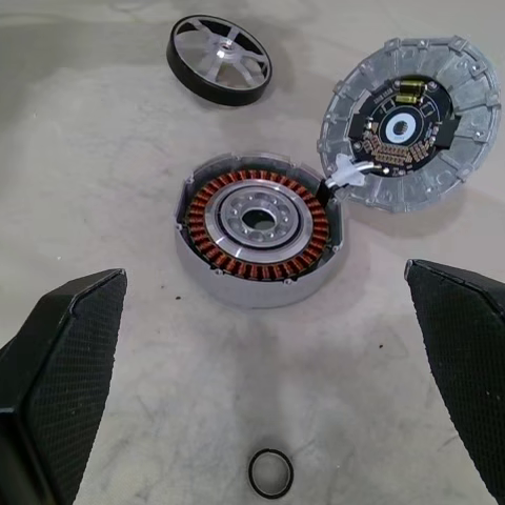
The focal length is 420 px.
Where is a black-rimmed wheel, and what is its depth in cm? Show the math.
Pixel: (218, 60)
Opposite edges: (170, 37), (266, 85)
Span in pixels = √((266 − 170)² + (85 − 37)²) = 107 px
Actual span ≈ 8.3 cm
Depth = focal length × actual span ÷ span in pixels = 420 × 8.3 ÷ 107 = 32.6 cm
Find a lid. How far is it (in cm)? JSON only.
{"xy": [417, 109], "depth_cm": 20.9}
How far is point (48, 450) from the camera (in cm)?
6.1
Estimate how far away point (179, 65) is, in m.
0.309
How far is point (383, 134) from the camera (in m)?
0.221
